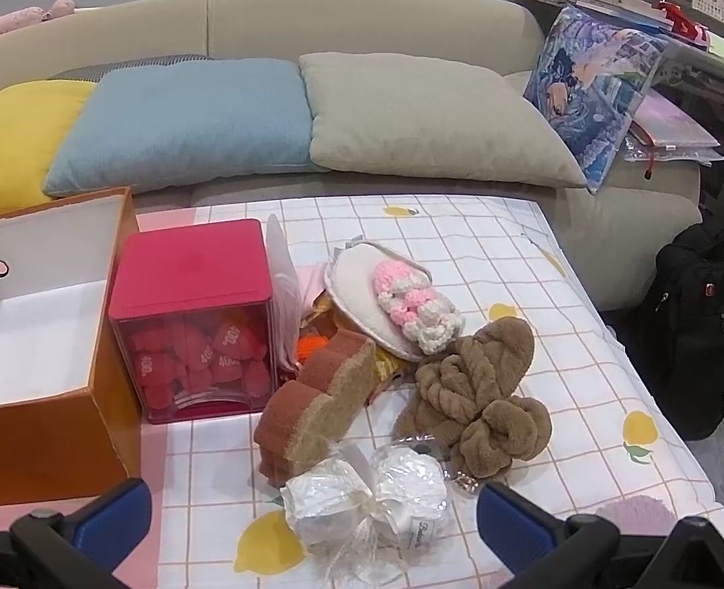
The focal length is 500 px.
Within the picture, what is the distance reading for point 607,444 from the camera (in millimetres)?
391

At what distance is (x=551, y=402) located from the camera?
42.8cm

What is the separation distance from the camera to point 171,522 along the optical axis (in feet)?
1.03

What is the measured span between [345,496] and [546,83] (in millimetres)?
940

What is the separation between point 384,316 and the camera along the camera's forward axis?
16.40 inches

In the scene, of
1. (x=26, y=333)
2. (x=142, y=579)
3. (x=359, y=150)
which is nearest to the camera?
(x=142, y=579)

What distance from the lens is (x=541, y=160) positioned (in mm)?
748

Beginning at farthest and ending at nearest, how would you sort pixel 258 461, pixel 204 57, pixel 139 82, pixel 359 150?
pixel 204 57 → pixel 139 82 → pixel 359 150 → pixel 258 461

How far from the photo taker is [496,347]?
0.38m

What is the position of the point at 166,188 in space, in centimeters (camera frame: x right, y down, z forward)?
(-29.3, -17.0, 72.6)

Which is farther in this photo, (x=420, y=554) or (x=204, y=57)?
(x=204, y=57)

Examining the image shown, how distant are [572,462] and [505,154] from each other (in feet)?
1.64

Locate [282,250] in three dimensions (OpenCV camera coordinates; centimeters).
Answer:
(-6.4, -3.6, 40.8)

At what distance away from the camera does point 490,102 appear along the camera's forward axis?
0.81 meters

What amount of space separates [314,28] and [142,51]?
45.3 cm

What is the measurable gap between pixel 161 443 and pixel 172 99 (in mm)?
591

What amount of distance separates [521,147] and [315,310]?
49.3 cm

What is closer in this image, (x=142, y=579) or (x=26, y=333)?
(x=142, y=579)

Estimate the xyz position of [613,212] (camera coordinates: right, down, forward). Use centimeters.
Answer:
(46.9, -16.5, 85.8)

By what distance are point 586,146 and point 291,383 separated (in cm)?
77.2

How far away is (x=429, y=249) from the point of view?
0.61m

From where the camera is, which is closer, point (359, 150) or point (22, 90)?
point (359, 150)

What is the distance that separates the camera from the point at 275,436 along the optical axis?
0.31 metres
